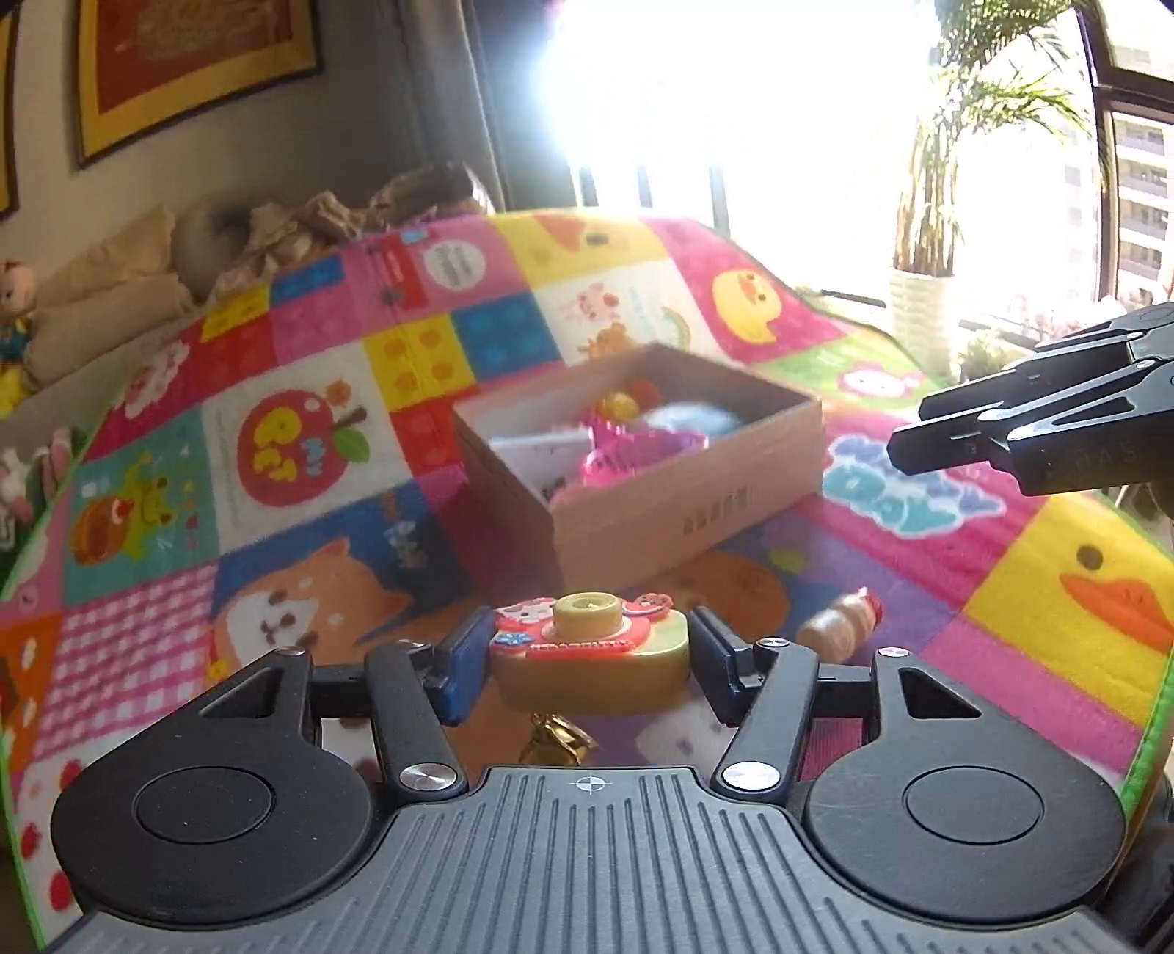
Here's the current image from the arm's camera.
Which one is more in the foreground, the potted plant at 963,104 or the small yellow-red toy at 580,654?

The small yellow-red toy

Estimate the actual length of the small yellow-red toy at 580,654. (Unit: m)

0.046 m

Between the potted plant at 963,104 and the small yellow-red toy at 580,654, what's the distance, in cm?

199.8 cm

